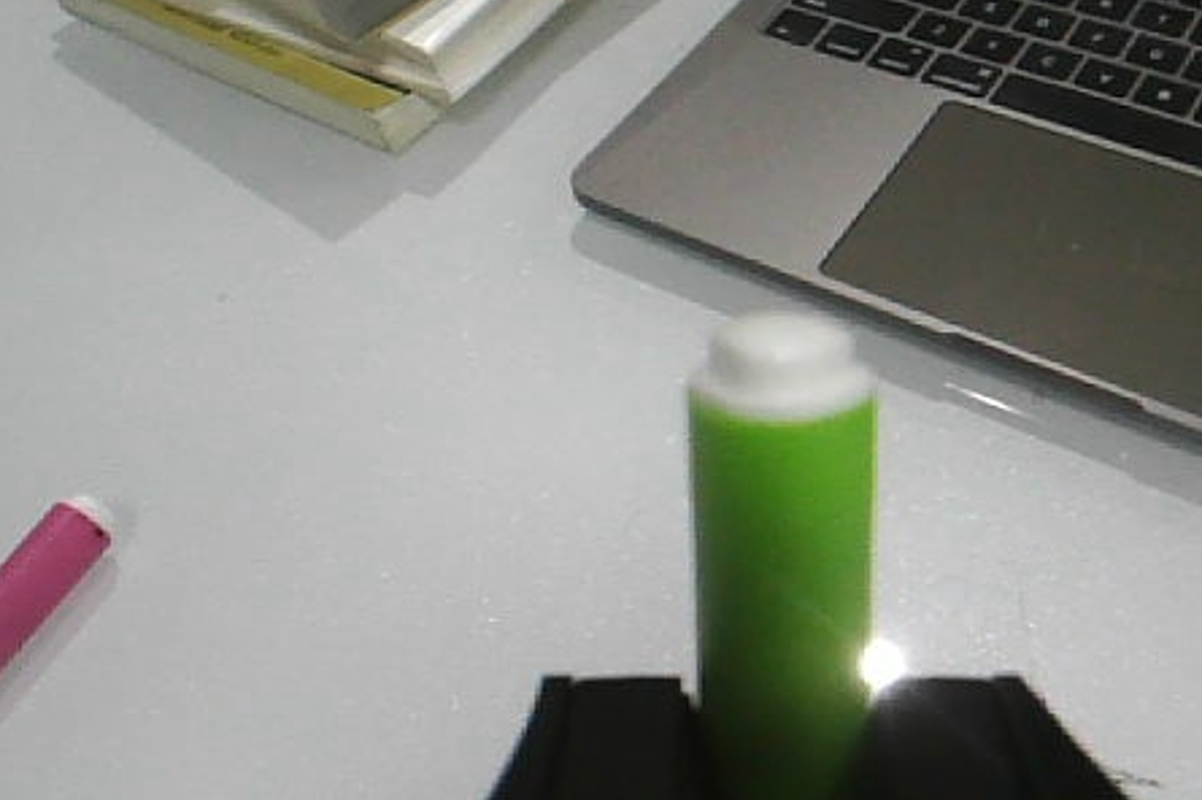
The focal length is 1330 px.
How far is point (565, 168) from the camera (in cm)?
41.1
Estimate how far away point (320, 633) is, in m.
0.311
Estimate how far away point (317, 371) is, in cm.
36.2
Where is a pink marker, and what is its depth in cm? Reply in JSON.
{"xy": [41, 574], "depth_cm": 30.6}
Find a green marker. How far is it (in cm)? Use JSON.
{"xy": [784, 406], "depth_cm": 9.6}
